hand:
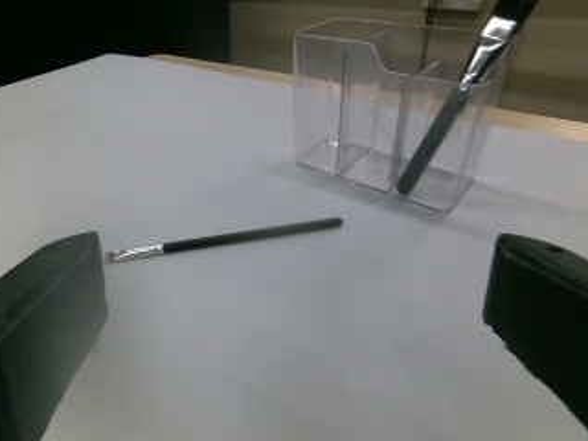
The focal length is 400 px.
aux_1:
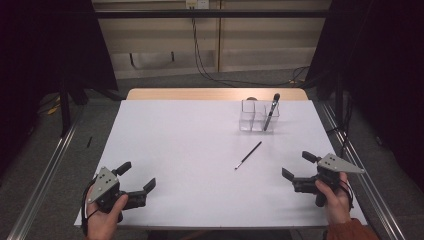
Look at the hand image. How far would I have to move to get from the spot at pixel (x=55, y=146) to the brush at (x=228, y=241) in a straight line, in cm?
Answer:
roughly 23.9 centimetres
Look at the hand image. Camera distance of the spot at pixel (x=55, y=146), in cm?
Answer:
roughly 36.6 centimetres
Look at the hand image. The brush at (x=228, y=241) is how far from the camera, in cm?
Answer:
roughly 24.8 centimetres
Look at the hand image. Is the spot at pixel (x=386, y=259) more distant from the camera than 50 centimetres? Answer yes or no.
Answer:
no
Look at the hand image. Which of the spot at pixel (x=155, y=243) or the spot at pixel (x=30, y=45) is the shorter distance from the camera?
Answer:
the spot at pixel (x=155, y=243)
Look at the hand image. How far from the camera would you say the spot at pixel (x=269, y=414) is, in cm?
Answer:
roughly 16.3 centimetres
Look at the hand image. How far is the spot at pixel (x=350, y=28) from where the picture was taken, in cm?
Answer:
roughly 30.1 centimetres
